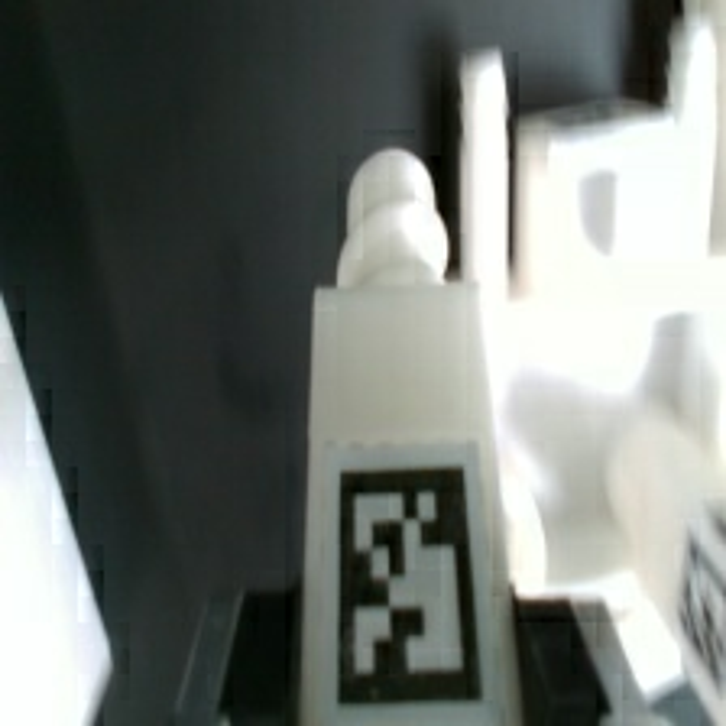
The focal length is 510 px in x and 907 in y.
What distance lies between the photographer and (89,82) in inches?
6.49

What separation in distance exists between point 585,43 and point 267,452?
0.456ft

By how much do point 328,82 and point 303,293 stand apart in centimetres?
4.2

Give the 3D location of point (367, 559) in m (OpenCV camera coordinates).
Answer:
(0.000, 0.016, 0.072)

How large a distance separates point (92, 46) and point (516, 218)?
14.5cm

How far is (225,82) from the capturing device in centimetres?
16.9

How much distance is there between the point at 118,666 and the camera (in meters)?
0.20

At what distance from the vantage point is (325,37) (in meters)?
0.17

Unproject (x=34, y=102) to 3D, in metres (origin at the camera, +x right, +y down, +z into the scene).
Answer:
(-0.107, -0.046, 0.164)

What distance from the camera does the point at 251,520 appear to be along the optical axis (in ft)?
0.65

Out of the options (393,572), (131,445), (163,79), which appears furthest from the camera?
(131,445)

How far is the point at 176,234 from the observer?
17.6 centimetres

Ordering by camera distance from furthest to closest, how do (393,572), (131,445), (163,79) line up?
(131,445) → (163,79) → (393,572)

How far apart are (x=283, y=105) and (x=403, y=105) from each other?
0.04 m

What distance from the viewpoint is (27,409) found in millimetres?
180

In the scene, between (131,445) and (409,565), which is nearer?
(409,565)

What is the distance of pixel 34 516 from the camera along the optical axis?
0.18 meters

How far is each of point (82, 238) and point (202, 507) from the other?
0.07 m

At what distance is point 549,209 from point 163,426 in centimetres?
14.6

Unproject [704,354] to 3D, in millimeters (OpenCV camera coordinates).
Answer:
(129, 0, 197)

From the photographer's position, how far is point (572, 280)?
0.19 meters

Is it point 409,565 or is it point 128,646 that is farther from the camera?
point 128,646

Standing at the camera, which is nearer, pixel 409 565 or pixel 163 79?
pixel 409 565
